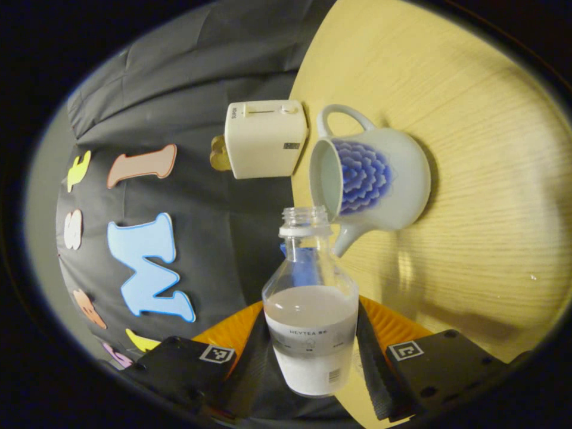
What's the length of the vector from the teapot at (375, 178) to the white toaster at (264, 139)? Use cm.
31.5

Find which of the white toaster at (264, 139) and the teapot at (375, 178) lies farther from the camera.
white toaster

Give me the direct distance from the surface at (392, 149) to the surface at (309, 232). Use cm.
7.7

Could you estimate how far the surface at (392, 149) is from the camera? Use cm.
9.7

Is the surface at (309, 232) or the surface at (200, 187) the nearer one?
surface at (309, 232)

